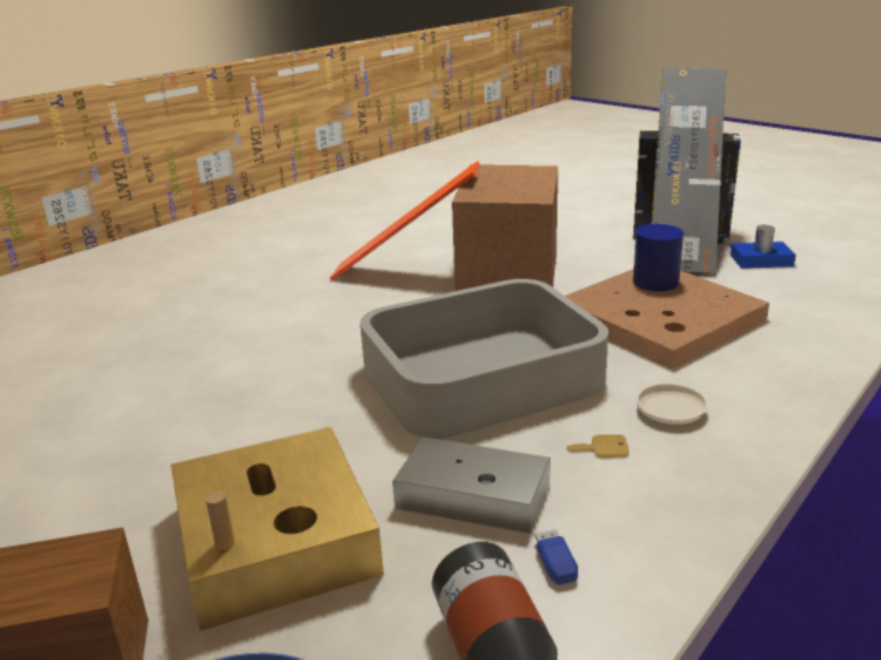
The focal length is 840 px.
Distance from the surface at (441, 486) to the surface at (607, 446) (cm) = 14.0
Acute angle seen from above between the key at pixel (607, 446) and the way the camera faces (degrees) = 88
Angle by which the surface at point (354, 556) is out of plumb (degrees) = 0
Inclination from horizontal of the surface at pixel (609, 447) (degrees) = 2
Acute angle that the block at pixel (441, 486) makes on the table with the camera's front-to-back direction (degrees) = 69
